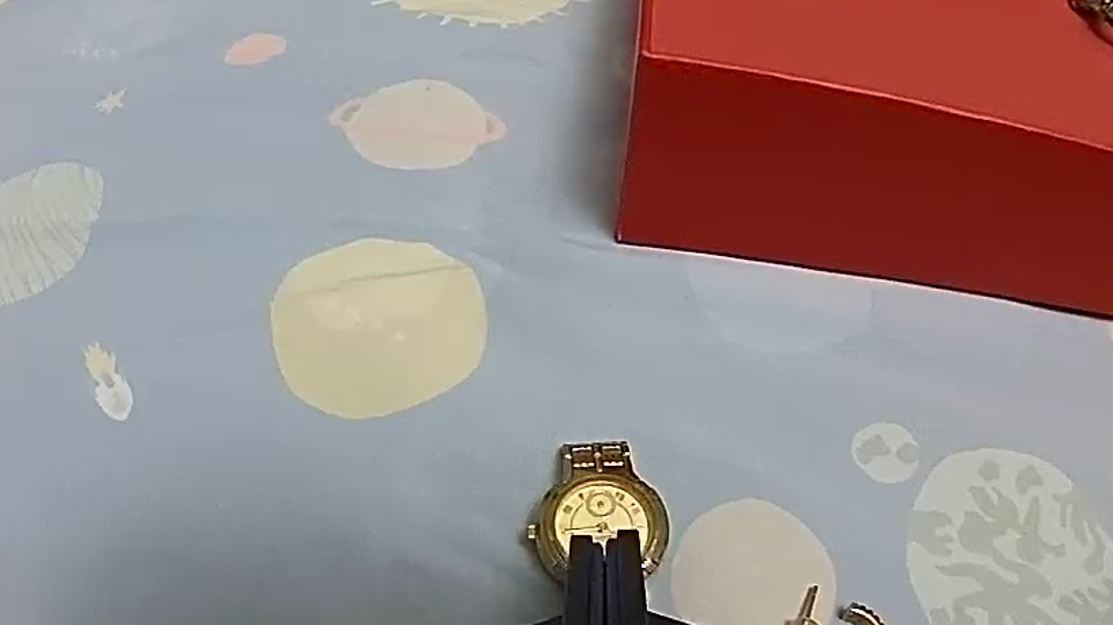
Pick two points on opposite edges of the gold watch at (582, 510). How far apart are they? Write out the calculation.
Actual size ≈ 2.2 cm
Opposite edges: (534, 514), (664, 504)
Size in pixels = √((664 − 534)² + (514 − 504)²) = 130 px
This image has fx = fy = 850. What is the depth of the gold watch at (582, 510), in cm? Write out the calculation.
Depth = focal length × actual size / size in pixels = 850 × 2.2 / 130 = 14.4 cm
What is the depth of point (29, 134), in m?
0.194
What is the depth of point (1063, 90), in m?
0.256
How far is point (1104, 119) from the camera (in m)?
0.249
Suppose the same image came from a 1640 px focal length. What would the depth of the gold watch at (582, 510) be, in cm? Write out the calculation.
Depth = focal length × actual size / size in pixels = 1640 × 2.2 / 130 = 27.8 cm
